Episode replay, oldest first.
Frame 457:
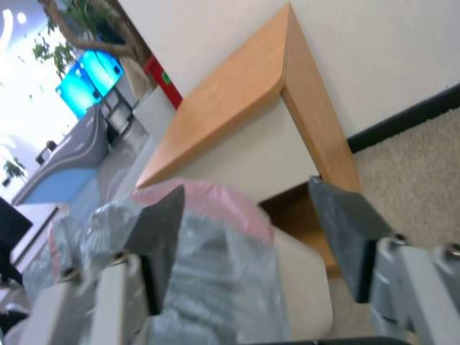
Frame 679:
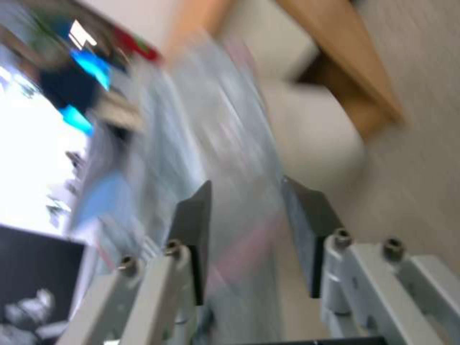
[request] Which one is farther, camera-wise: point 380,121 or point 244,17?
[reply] Point 380,121
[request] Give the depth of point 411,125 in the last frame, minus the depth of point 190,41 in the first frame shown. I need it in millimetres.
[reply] -214 millimetres
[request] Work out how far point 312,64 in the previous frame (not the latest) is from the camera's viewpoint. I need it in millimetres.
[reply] 611 millimetres
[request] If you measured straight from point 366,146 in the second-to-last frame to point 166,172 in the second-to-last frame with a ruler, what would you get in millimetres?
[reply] 653 millimetres
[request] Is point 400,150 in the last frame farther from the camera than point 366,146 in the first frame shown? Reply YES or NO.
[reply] NO
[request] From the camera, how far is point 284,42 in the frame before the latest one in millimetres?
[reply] 422 millimetres
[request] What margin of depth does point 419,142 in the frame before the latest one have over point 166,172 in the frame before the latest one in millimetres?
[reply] 173 millimetres
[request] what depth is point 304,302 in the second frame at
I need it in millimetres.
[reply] 614 millimetres
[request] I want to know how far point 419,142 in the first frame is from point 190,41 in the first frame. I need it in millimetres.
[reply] 714 millimetres
